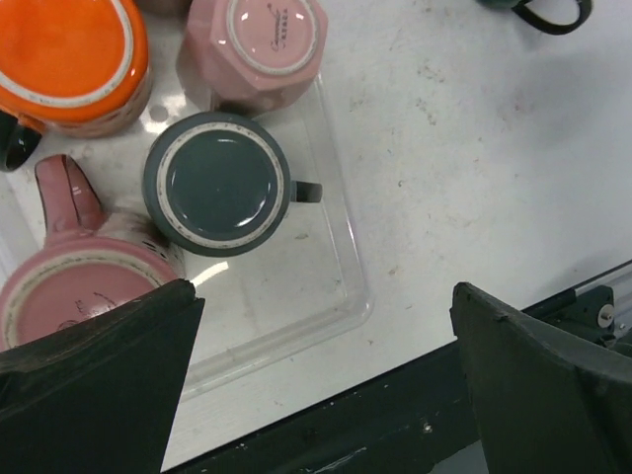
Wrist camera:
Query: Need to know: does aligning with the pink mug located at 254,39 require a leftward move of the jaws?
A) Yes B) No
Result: A)
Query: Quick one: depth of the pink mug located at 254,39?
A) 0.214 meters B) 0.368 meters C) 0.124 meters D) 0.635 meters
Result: A)
